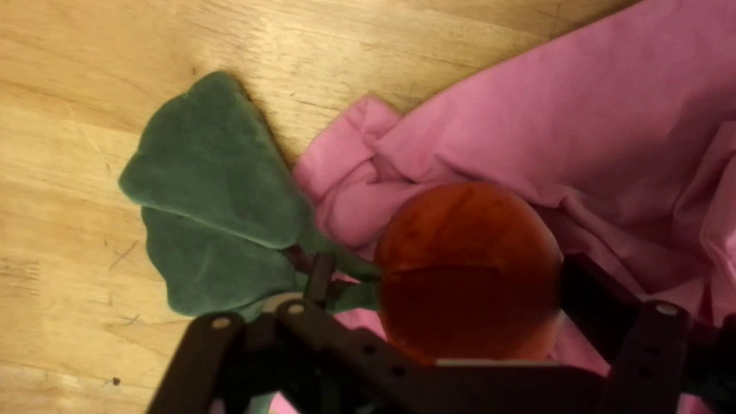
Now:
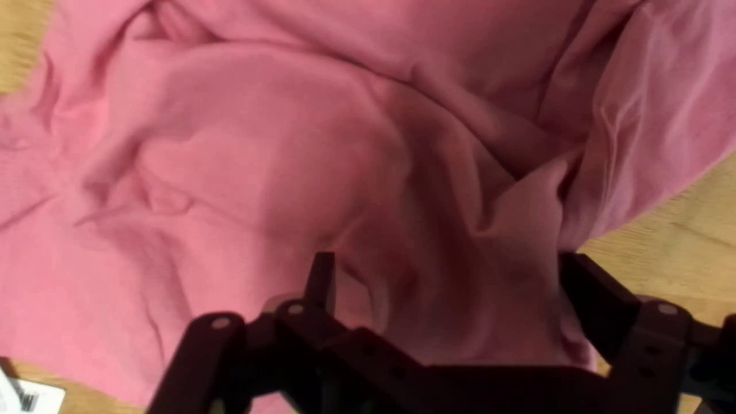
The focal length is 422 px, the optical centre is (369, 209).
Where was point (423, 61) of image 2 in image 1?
[560, 203]
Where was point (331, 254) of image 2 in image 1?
moved
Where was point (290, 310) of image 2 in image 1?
on the gripper
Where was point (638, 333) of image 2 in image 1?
on the gripper
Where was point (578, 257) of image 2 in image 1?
on the gripper
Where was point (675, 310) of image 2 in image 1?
on the gripper
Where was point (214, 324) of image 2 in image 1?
on the gripper
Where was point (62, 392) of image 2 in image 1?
out of view
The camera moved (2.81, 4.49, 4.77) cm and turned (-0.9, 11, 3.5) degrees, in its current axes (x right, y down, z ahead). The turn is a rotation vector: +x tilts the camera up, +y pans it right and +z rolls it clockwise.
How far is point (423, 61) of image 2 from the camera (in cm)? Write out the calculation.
Same point in image 1: (560, 203)
Lens distortion: small
With the camera's turn undone = (560, 203) rotated by (0.9, -11, -3.5) degrees = (468, 188)
Parallax in y = 188 - 61 = 127 px
Pixels from centre = 188 - 209 = -21 px
Depth = (focal length * move down - pixels from centre * move ahead) / parallax = (422 * 4.49 - (-21) * 4.77) / 127 = (1894.78 - (-100.17)) / 127 = 1994.95 / 127 = 15.7 cm
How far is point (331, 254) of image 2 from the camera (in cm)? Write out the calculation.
Same point in image 1: it moved, so can't triangulate
Estimated depth ≈ 15.1 cm
